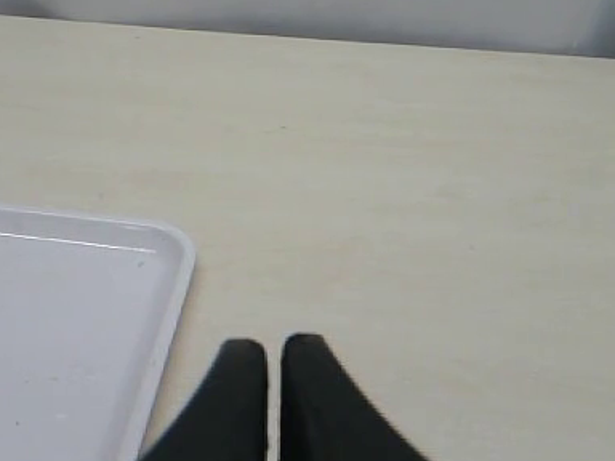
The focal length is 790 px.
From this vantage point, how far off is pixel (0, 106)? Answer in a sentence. Along the camera's viewing axis, pixel (0, 106) is 533 millimetres out.
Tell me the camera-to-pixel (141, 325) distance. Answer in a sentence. Pixel (141, 325) appears at a camera distance of 381 millimetres.
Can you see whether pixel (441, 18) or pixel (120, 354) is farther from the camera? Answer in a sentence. Looking at pixel (441, 18) and pixel (120, 354), the one further back is pixel (441, 18).
